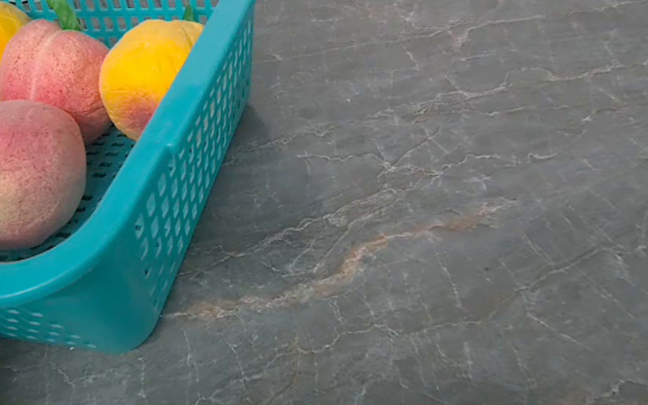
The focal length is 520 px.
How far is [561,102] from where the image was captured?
329 mm

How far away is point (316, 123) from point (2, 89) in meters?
0.19

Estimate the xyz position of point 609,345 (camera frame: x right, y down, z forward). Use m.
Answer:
(0.122, 0.057, 0.229)

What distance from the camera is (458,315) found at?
9.65 inches

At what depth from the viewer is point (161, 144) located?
7.08 inches

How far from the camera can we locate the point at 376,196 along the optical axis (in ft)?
0.97

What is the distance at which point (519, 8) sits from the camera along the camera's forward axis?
1.319 feet

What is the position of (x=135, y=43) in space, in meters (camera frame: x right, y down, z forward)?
(-0.109, -0.086, 0.292)

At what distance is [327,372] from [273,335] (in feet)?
0.10

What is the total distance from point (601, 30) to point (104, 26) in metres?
0.36

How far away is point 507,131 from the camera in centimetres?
31.8

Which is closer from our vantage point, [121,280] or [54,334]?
[121,280]

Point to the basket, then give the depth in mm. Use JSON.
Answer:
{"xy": [34, 289], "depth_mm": 147}

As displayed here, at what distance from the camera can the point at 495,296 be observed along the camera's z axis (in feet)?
0.82

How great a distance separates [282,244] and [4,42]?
0.737 ft

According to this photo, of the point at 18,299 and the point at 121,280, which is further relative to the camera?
the point at 121,280

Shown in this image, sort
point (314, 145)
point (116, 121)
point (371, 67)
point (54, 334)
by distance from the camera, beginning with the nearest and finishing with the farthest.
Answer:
point (54, 334)
point (116, 121)
point (314, 145)
point (371, 67)

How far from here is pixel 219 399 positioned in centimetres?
23.1
